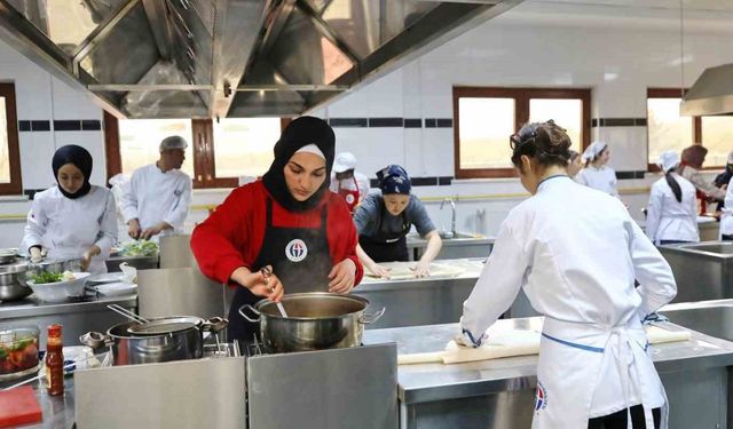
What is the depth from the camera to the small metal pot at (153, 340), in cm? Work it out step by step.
Opposite edges: (80, 341), (225, 327)
True span parallel to the image plane ≈ 32.5 cm
Apparent span = √((225 − 80)² + (341 − 327)²) = 146 px
Focal length ≈ 590 px
Depth = focal length × true span ÷ apparent span = 590 × 32.5 ÷ 146 = 131.3 cm
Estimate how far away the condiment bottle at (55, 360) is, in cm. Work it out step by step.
Opposite edges: (53, 324), (54, 396)
True span parallel to the image plane ≈ 18.7 cm
Apparent span = √((54 − 53)² + (396 − 324)²) = 72 px
Depth = focal length × true span ÷ apparent span = 590 × 18.7 ÷ 72 = 153.2 cm
